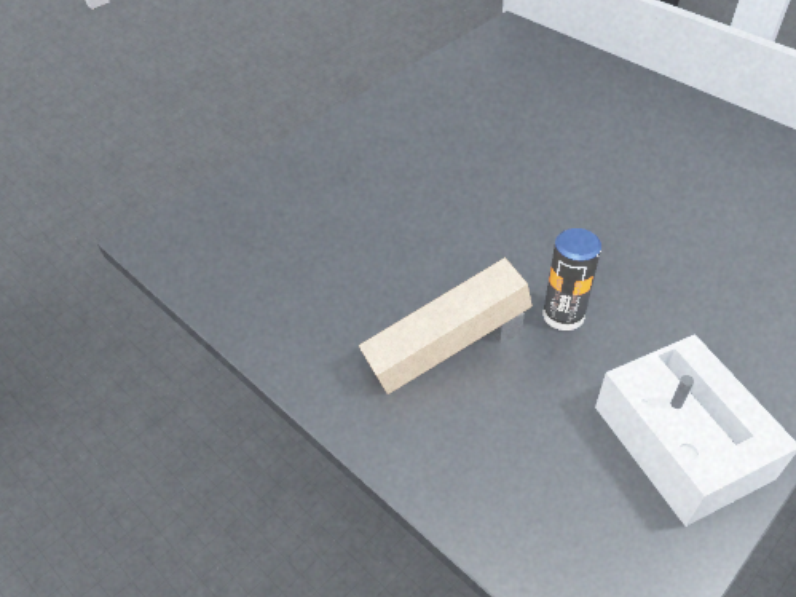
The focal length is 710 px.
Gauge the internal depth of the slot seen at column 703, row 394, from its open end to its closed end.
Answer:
around 0.034 m
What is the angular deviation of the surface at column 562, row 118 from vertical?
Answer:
around 90°
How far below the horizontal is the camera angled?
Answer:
around 48°
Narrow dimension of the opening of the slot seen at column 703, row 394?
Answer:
around 0.024 m
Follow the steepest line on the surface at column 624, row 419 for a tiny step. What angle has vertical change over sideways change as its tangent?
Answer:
around 90°
